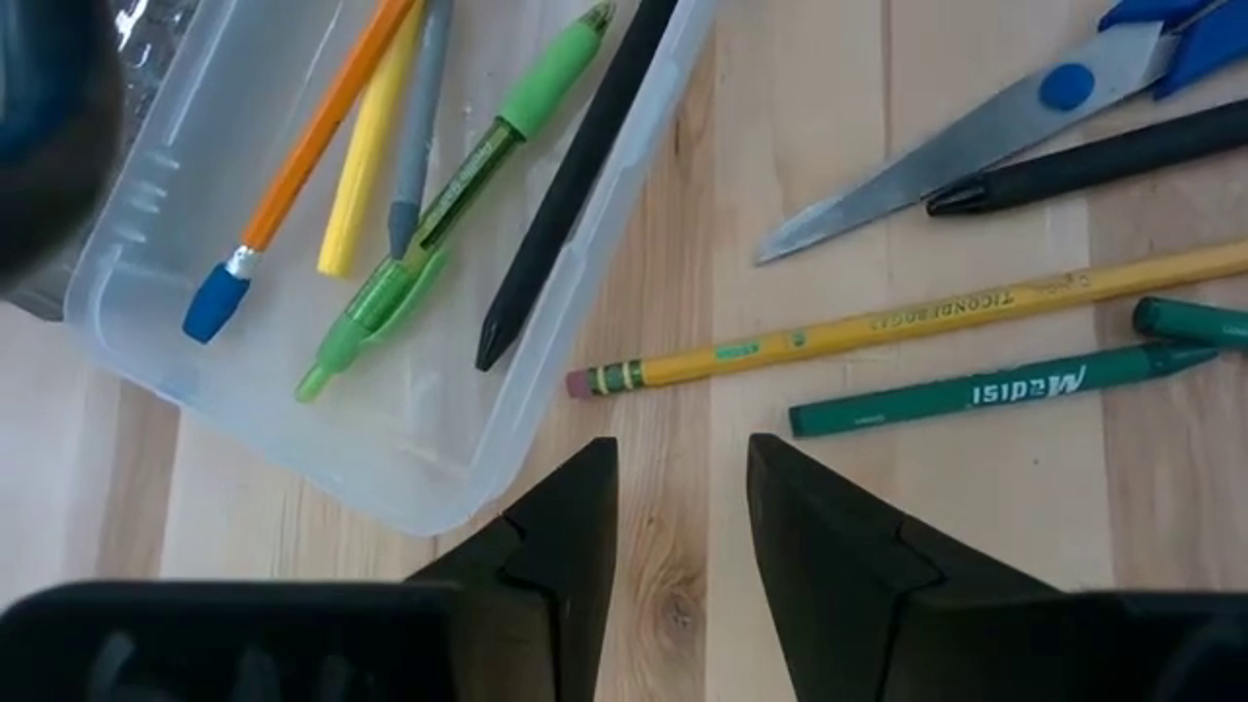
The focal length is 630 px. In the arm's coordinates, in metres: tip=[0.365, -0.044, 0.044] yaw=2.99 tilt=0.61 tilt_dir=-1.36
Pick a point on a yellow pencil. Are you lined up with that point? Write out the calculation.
Yellow pencil: pixel (917, 320)
Going straight down, the gripper lands at: (720, 476)
Error right in the image: about 0.049 m
Error up in the image: about 0.036 m
Image right, in the arm's axes = (cos(yaw), sin(yaw)) = (cos(2.99), sin(2.99)) = (-0.989, 0.151)
Image up, in the arm's axes = (-sin(yaw), cos(yaw)) = (-0.151, -0.989)
Move = error right * image right + error up * image up = 0.049 * (-0.989, 0.151) + 0.036 * (-0.151, -0.989) = (-0.054, -0.028) m
Goal = tip + move = (0.365, -0.044) + (-0.054, -0.028) = (0.311, -0.072) m
Length of the move = sqrt((-0.054)^2 + (-0.028)^2) = 0.061 m
Lined up (within 0.02 m)? 0.061 >= 0.02, so no
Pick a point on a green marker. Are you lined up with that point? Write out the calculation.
Green marker: pixel (975, 390)
Going straight down, the gripper lands at: (720, 476)
Error right in the image: about 0.059 m
Error up in the image: about 0.018 m
Image right, in the arm's axes = (cos(yaw), sin(yaw)) = (cos(2.99), sin(2.99)) = (-0.989, 0.151)
Image up, in the arm's axes = (-sin(yaw), cos(yaw)) = (-0.151, -0.989)
Move = error right * image right + error up * image up = 0.059 * (-0.989, 0.151) + 0.018 * (-0.151, -0.989) = (-0.061, -0.009) m
Goal = tip + move = (0.365, -0.044) + (-0.061, -0.009) = (0.304, -0.053) m
Length of the move = sqrt((-0.061)^2 + (-0.009)^2) = 0.062 m
Lined up (within 0.02 m)? 0.062 >= 0.02, so no
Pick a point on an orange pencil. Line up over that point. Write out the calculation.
Orange pencil: pixel (301, 156)
Going straight down, the gripper lands at: (720, 476)
Error right in the image: about -0.117 m
Error up in the image: about 0.093 m
Image right, in the arm's axes = (cos(yaw), sin(yaw)) = (cos(2.99), sin(2.99)) = (-0.989, 0.151)
Image up, in the arm's axes = (-sin(yaw), cos(yaw)) = (-0.151, -0.989)
Move = error right * image right + error up * image up = -0.117 * (-0.989, 0.151) + 0.093 * (-0.151, -0.989) = (0.102, -0.110) m
Goal = tip + move = (0.365, -0.044) + (0.102, -0.110) = (0.467, -0.154) m
Length of the move = sqrt(0.102^2 + (-0.110)^2) = 0.150 m
Lined up already (within 0.02 m)? 0.150 >= 0.02, so no
